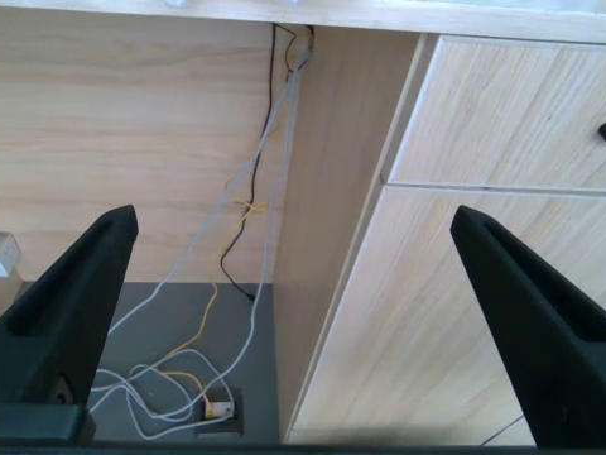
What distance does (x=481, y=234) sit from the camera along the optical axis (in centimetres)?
11.9

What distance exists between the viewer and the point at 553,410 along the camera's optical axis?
90 mm

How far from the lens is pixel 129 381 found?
3.040 ft

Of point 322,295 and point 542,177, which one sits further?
point 322,295

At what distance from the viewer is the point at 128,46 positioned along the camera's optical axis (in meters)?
0.67

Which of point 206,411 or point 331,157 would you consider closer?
point 331,157

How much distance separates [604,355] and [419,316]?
43.2 cm

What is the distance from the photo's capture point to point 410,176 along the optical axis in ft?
1.22

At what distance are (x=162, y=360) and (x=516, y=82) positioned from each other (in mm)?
916

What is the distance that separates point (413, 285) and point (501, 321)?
35.5cm

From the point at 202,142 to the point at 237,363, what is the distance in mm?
531

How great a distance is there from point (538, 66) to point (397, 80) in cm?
9.5

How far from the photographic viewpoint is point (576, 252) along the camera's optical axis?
49.2cm

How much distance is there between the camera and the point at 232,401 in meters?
0.93

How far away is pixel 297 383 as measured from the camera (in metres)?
0.69

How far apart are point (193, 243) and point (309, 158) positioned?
47.6 centimetres

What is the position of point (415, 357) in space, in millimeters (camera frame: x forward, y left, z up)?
(564, -148, -174)

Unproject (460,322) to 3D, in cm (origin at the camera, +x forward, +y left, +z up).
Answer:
(51.6, -18.7, -11.6)

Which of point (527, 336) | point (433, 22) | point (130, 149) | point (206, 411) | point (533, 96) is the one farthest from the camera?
point (206, 411)

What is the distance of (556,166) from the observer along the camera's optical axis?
0.39 meters

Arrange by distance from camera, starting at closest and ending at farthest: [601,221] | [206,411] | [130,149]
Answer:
[601,221] → [130,149] → [206,411]

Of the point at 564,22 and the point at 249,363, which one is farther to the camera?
the point at 249,363

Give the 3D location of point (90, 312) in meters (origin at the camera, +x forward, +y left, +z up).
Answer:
(0.092, 0.049, -0.020)
